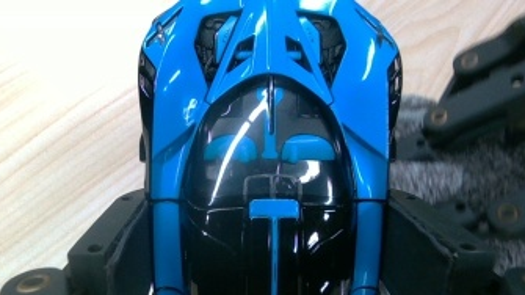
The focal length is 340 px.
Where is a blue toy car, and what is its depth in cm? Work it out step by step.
Pixel: (270, 85)
Edges: (146, 187), (386, 187)
Size in pixels = 386 - 146 = 240 px
Actual size: about 5.8 cm
Depth = focal length * actual size / size in pixels = 340 * 5.8 / 240 = 8.2 cm
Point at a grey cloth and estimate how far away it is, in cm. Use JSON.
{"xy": [433, 179], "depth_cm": 13.4}
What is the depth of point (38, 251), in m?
0.180
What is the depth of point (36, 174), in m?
0.195
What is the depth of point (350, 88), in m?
0.081
